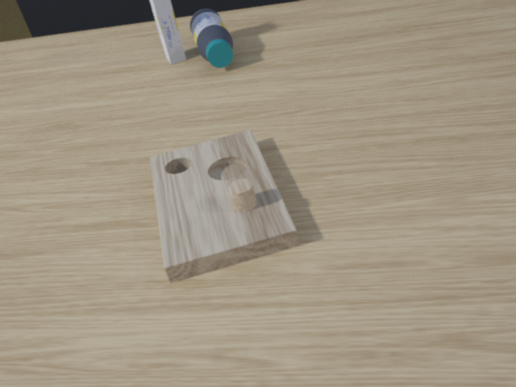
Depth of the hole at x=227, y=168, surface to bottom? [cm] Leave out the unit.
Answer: 0.8
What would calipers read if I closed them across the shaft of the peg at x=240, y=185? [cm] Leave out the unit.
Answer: 1.8
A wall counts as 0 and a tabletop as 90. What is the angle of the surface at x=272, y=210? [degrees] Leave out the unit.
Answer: 90
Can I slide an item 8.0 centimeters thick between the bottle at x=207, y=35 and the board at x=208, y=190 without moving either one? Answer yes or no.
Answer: Yes
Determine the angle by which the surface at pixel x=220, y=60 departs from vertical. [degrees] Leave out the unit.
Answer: 0
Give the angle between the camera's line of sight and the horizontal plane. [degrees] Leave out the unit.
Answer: 37
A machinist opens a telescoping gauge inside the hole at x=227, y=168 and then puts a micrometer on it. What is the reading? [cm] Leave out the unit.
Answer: 3.3
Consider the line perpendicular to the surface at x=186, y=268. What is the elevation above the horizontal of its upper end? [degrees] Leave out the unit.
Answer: 0
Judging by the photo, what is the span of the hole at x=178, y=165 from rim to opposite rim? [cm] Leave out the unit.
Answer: 2.4
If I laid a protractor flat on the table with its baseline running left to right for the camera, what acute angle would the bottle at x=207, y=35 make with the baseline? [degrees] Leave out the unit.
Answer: 77
